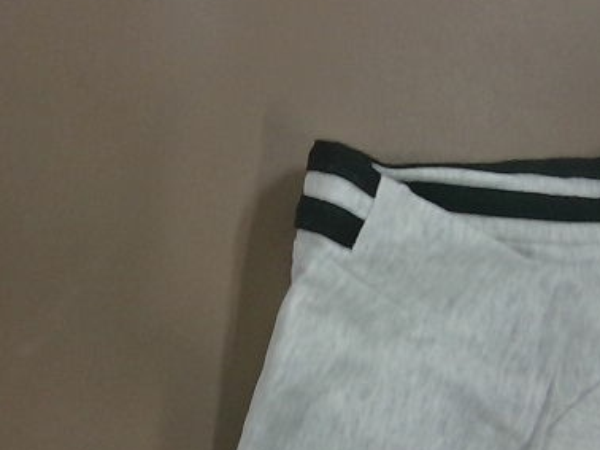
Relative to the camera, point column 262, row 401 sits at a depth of 25 centimetres.
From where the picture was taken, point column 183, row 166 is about 27 centimetres away.
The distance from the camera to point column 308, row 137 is 29 centimetres.
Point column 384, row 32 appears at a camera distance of 31 centimetres.
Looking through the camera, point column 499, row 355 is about 28 centimetres away.
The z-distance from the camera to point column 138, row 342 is 25 centimetres.
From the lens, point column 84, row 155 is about 26 centimetres away.
